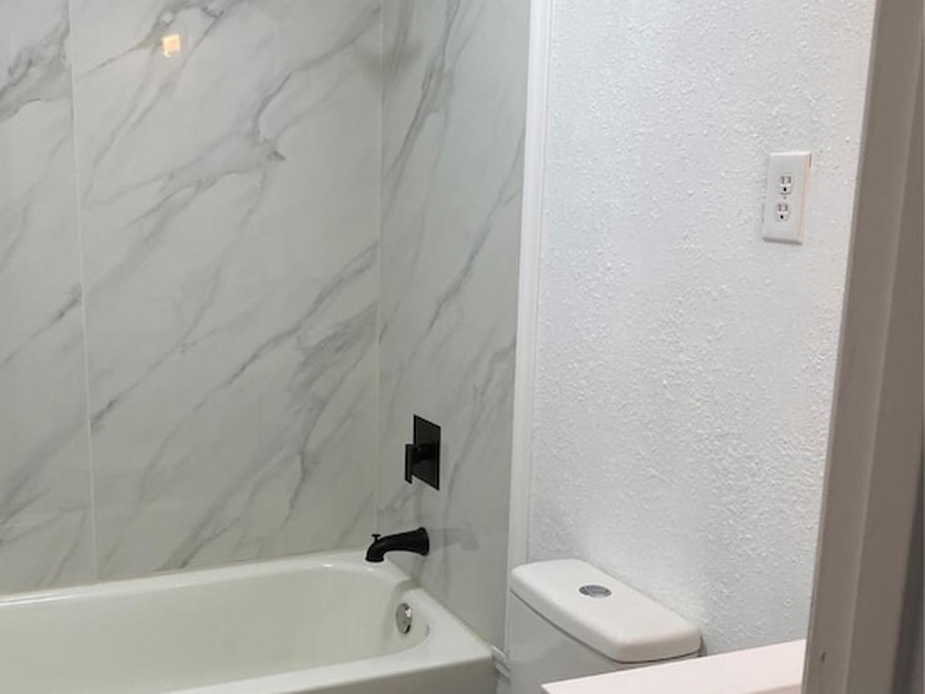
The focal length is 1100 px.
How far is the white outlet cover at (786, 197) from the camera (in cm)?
151.4
